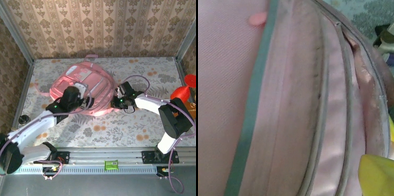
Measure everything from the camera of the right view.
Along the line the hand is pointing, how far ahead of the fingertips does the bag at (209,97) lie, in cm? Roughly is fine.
8 cm.
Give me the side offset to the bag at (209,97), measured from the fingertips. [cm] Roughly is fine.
6 cm left.
